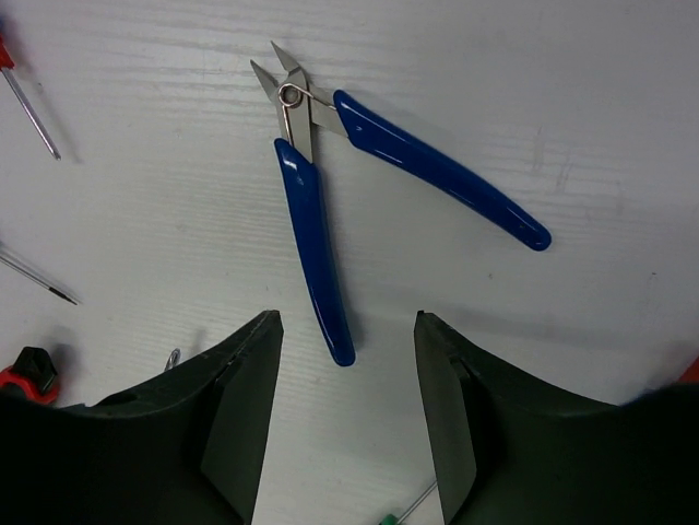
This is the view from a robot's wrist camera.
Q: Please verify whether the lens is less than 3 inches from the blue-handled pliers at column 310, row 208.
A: No
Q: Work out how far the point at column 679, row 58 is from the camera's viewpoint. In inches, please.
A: 5.3
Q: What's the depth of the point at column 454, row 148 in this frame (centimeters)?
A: 15.4
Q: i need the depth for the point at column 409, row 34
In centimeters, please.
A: 14.9
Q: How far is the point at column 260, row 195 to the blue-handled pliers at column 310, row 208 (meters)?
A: 0.024
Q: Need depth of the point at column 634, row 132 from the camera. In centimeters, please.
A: 14.3
